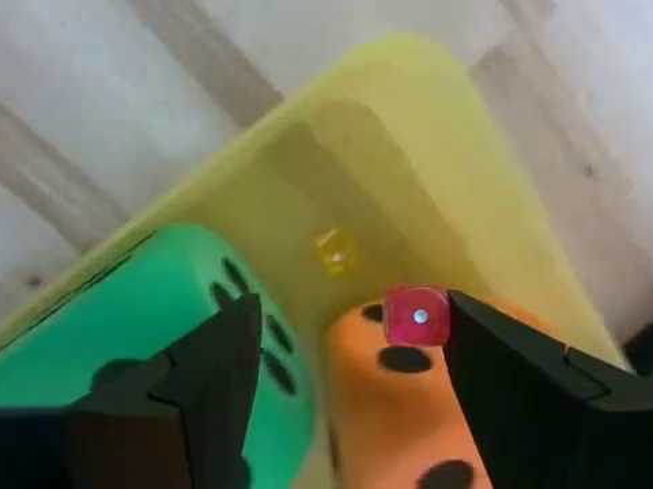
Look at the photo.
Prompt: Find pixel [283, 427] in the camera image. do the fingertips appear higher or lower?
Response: higher

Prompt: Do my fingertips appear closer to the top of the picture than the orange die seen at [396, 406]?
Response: yes

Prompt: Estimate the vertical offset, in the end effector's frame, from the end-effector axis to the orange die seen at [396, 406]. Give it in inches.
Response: 1.3 inches down

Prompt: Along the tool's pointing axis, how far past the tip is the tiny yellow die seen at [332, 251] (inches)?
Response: 3.0 inches

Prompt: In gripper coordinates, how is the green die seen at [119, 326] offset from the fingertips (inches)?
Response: 2.4 inches left, then 0.1 inches down, then 0.0 inches back

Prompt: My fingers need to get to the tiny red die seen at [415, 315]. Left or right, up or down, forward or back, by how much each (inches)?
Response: 0.4 inches right, then 0.2 inches up, then 0.3 inches back

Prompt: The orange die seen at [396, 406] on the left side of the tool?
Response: no

